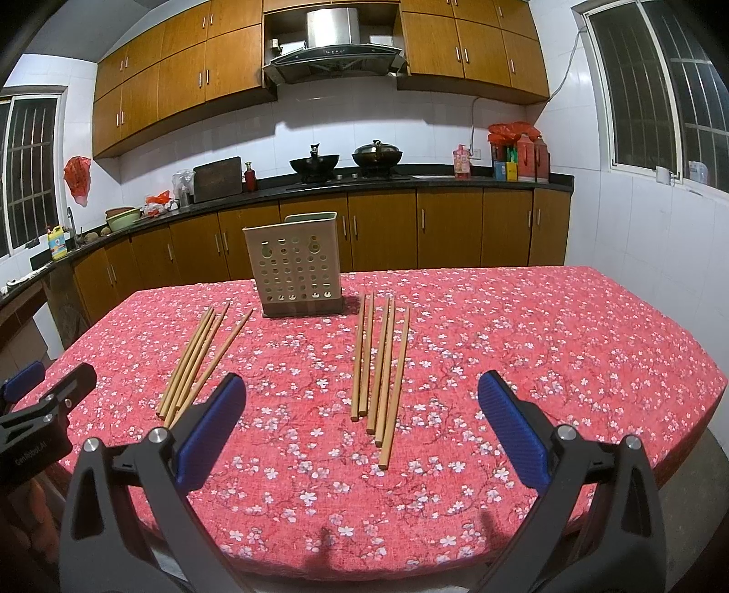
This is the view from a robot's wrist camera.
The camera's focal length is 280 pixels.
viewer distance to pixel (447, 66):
1.291 metres
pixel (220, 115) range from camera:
1.628 metres
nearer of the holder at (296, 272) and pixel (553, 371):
pixel (553, 371)
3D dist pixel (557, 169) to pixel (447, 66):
1.090 metres
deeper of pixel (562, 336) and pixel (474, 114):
pixel (474, 114)
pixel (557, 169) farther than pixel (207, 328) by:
1.171 metres
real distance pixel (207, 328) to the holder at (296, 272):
0.174 metres
